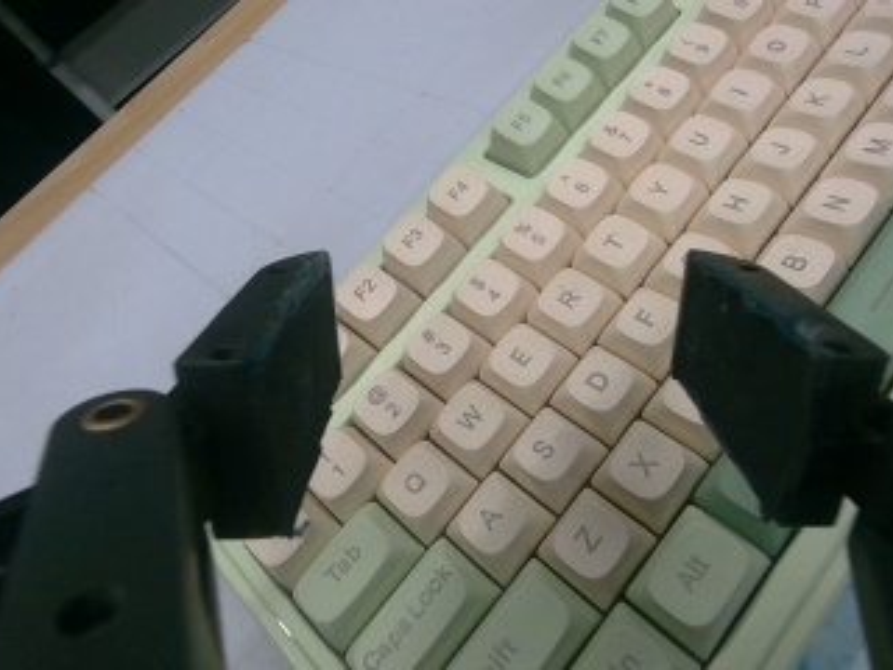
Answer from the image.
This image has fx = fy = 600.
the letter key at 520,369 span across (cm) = 1.7
